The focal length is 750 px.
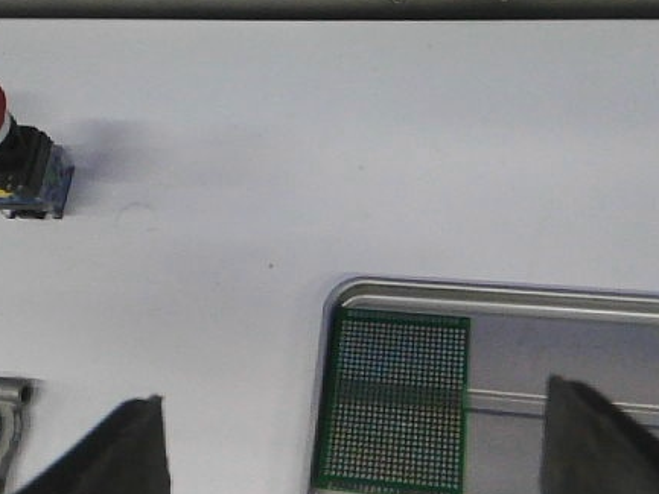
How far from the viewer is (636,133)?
367 millimetres

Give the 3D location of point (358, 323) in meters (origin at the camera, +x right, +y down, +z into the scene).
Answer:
(0.013, 0.034, 0.339)

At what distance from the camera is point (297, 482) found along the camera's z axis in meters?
0.317

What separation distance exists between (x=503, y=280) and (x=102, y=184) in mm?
209

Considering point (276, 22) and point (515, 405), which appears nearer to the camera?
point (515, 405)

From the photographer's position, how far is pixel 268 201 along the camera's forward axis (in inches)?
14.82

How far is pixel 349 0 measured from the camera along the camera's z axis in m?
0.415

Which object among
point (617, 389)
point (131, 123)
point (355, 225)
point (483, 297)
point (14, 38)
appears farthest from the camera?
point (14, 38)

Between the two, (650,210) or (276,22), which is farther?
(276,22)

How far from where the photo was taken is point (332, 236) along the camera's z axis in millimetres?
364

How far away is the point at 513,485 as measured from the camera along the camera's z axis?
303 mm

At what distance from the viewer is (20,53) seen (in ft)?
1.435

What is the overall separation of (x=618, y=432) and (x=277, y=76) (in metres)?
0.342

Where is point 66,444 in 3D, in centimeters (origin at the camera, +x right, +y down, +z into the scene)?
(-11.6, 8.7, 33.6)

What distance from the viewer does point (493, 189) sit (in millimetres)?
364

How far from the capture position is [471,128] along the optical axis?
0.380m

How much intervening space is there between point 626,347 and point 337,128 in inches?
6.92

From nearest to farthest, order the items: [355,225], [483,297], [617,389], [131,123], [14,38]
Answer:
[617,389]
[483,297]
[355,225]
[131,123]
[14,38]

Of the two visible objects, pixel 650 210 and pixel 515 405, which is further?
pixel 650 210

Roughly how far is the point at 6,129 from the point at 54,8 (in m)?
0.143

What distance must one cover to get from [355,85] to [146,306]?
15.8 cm

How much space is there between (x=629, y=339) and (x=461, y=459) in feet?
0.293

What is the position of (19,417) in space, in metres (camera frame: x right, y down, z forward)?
(-0.138, 0.076, 0.339)
